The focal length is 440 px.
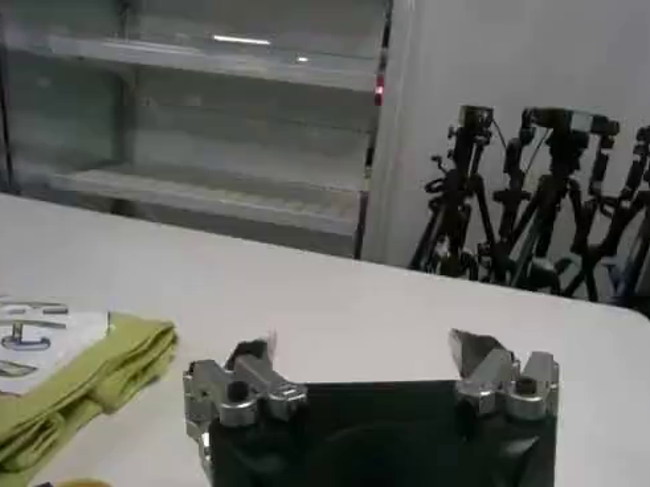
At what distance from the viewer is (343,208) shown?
1.277 m

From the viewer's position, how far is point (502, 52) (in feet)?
4.677

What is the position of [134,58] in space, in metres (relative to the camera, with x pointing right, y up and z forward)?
(-0.486, 0.473, 1.165)

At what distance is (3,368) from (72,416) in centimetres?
7.0

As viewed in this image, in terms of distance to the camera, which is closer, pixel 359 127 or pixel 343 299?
pixel 343 299

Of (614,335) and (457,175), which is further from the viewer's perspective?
(457,175)

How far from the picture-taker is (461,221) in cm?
108.3

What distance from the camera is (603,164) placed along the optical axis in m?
1.205

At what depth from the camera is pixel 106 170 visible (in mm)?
1470

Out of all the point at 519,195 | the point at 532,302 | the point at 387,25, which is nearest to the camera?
the point at 532,302

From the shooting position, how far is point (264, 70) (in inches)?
43.86

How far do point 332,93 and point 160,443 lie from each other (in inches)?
51.42

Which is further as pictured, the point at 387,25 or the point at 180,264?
the point at 387,25

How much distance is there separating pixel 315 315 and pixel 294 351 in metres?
0.079

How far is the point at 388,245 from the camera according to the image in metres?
1.630

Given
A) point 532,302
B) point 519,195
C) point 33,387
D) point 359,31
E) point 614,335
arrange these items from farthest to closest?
1. point 359,31
2. point 519,195
3. point 532,302
4. point 614,335
5. point 33,387

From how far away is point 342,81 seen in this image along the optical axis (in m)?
1.070

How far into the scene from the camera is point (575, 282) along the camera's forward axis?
4.303ft

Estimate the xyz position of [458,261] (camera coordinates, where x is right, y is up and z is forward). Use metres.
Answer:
(0.353, -0.047, 1.132)

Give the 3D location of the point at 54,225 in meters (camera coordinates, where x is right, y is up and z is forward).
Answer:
(-0.409, 0.027, 0.695)

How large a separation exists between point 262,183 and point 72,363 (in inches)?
46.40

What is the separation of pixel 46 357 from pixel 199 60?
37.53 inches

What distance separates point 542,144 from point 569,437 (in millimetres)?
1303
